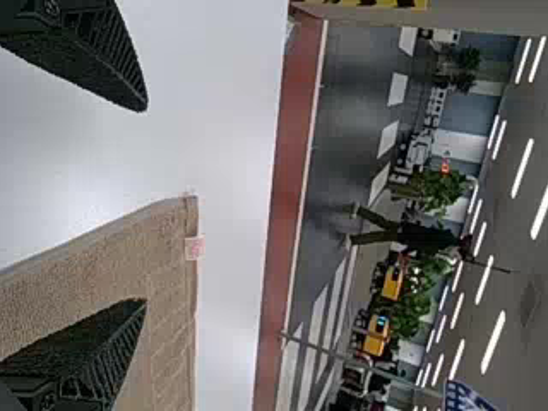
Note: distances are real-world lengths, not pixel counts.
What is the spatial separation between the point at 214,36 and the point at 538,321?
569.3 centimetres

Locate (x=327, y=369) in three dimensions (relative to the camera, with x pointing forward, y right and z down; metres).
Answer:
(6.834, 1.007, 3.040)

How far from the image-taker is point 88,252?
10.87 inches

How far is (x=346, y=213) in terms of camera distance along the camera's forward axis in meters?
5.116

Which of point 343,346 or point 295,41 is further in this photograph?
point 343,346

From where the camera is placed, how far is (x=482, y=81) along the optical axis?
36.804ft

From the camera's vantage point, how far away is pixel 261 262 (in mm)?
581

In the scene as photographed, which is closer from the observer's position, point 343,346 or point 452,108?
point 343,346

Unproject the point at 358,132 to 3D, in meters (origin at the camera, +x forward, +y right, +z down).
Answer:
(4.617, 1.071, -0.917)

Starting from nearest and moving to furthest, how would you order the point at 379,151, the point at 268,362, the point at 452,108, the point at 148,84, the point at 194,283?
the point at 148,84 < the point at 194,283 < the point at 268,362 < the point at 379,151 < the point at 452,108

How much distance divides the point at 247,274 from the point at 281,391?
4.248 meters

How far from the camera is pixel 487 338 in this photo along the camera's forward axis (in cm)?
666.5

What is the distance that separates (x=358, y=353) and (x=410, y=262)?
14.665 ft

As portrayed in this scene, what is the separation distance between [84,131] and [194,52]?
0.416 ft

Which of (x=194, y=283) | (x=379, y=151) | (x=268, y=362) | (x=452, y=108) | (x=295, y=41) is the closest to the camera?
(x=194, y=283)

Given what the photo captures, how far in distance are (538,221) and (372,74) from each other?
3464mm

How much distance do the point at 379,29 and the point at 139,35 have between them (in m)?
4.753

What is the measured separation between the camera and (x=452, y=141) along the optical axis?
11988 millimetres

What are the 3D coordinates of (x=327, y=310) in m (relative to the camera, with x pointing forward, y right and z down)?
(5.468, 0.805, 1.562)

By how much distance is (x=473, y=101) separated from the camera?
11.395 m

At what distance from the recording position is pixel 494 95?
36.378ft

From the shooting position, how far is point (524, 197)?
21.373ft
